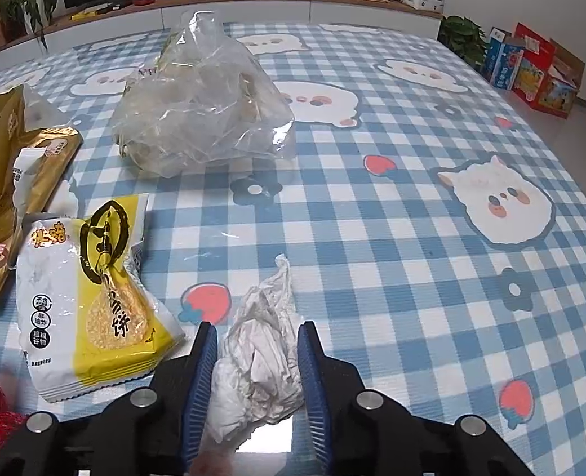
<question>I'd like the distance from the camera to the spot at (52, 159). I need it in inches.</question>
<answer>Approx. 7.9 in.</answer>
<question>How far away from the viewer does the spot at (483, 0) sit (inches)?</question>
<answer>Approx. 50.8 in.</answer>
<question>Pick the nearer of the spot at (214, 438) and the spot at (85, 243).</question>
<answer>The spot at (214, 438).</answer>
